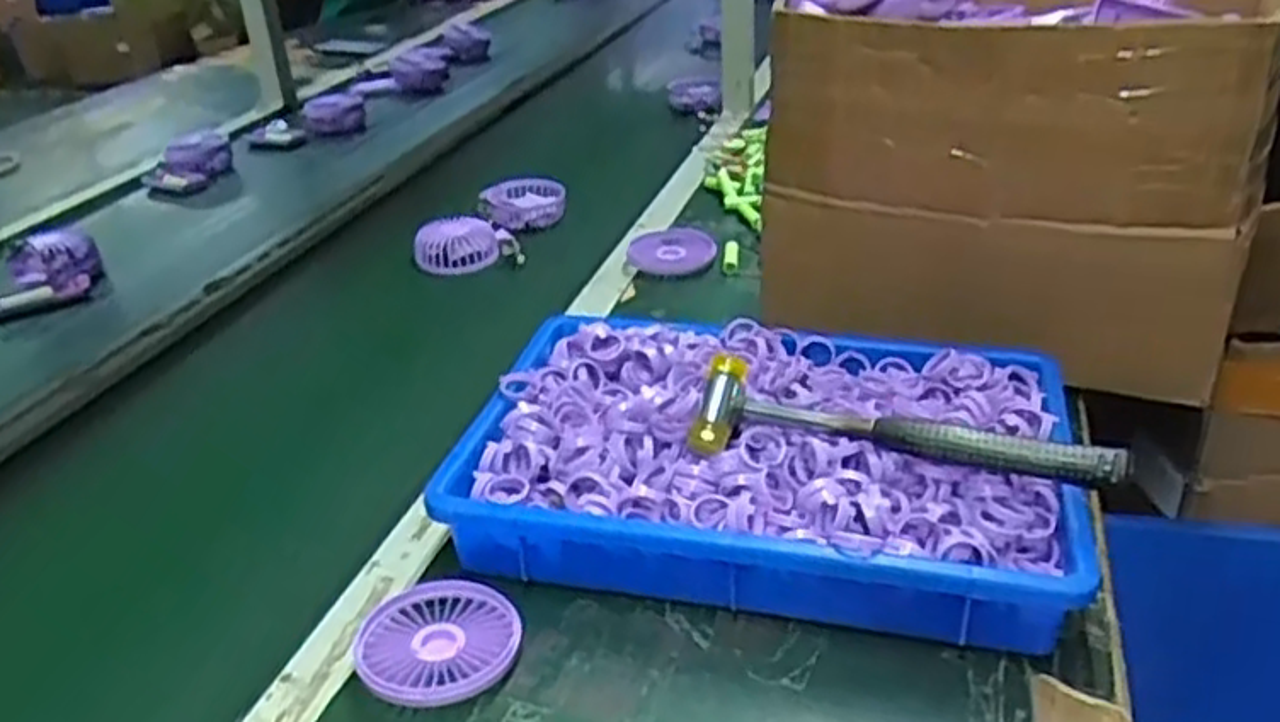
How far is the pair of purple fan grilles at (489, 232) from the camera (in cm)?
113.5
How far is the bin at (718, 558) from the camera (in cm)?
64.6
